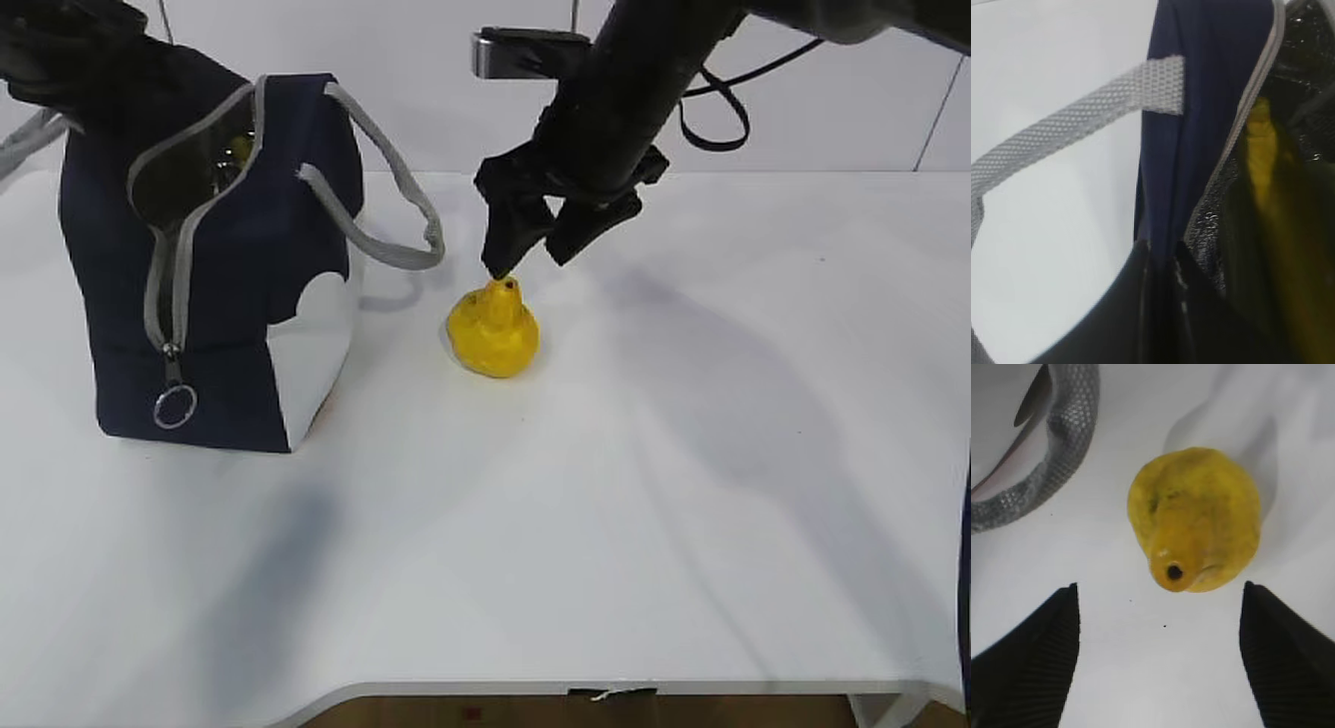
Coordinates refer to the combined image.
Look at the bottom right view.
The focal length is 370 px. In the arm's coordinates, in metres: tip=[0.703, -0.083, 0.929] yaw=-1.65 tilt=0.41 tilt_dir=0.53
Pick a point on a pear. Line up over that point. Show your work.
Pear: at (1195, 518)
Spot straight below the gripper: (1172, 590)
Offset right in the image ≈ 0.007 m
Offset up in the image ≈ 0.027 m
Image right, in the arm's axes = (cos(yaw), sin(yaw)) = (cos(-1.65), sin(-1.65)) = (-0.079, -0.997)
Image up, in the arm's axes = (-sin(yaw), cos(yaw)) = (0.997, -0.079)
Move = offset right * image right + offset up * image up = 0.007 * (-0.079, -0.997) + 0.027 * (0.997, -0.079) = (0.026, -0.009) m
Goal = tip + move = (0.703, -0.083) + (0.026, -0.009) = (0.729, -0.092) m
Length of the move = sqrt(0.026^2 + (-0.009)^2) = 0.028 m
Lined up already (within 0.02 m)? 0.028 >= 0.02, so no
